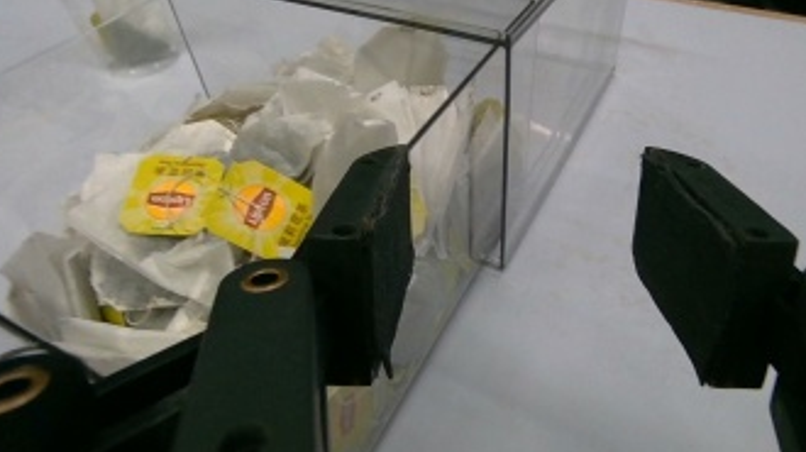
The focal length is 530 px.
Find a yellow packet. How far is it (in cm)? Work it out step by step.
Position in the image: (260, 206)
Endpoints: (243, 247), (280, 173)
Size in pixels = sqrt((280 - 243)^2 + (247 - 173)^2) = 83 px
Physical size ≈ 2.7 cm
Distance = focal length * physical size / size in pixels = 530 * 2.7 / 83 = 17.2 cm
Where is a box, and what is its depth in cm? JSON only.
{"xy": [404, 15], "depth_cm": 17.3}
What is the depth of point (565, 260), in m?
0.236
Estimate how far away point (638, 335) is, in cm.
20.7
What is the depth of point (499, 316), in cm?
21.5
